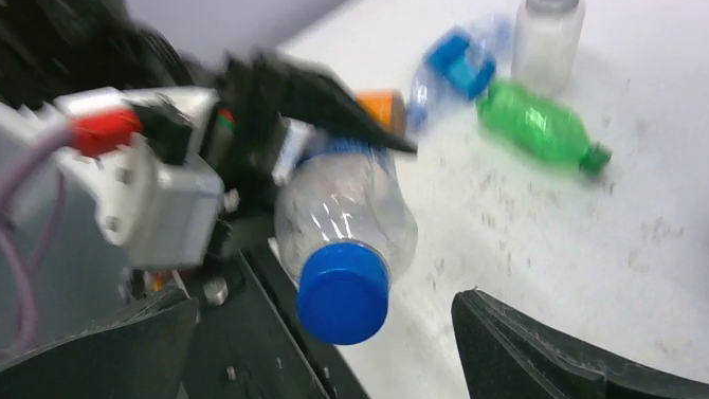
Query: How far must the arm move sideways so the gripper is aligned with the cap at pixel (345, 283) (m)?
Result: Right 0.007m.
